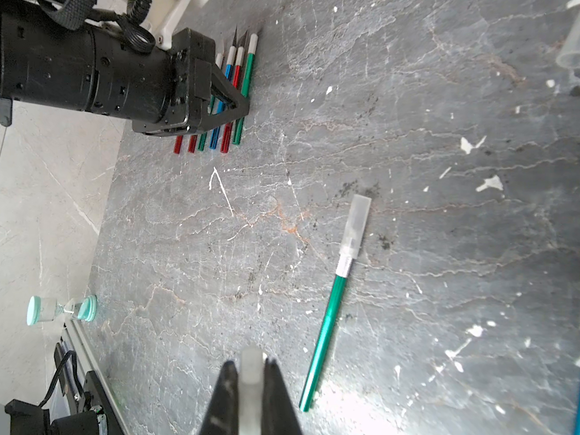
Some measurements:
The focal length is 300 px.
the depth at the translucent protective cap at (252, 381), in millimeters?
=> Approximately 85 millimeters.
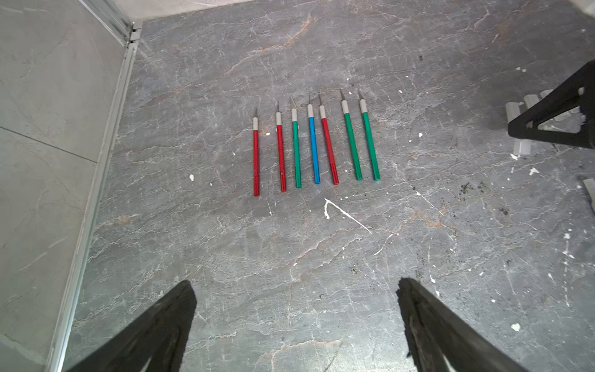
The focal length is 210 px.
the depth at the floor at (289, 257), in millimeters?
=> Approximately 263 millimeters.
